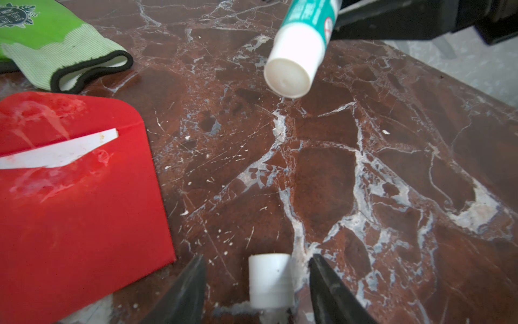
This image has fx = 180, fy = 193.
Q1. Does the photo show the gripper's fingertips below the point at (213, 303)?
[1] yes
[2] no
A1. [2]

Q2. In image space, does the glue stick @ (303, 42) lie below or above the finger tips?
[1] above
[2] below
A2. [1]

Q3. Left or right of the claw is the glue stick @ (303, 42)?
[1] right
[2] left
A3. [1]

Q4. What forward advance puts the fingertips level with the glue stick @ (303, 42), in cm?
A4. 2.0 cm

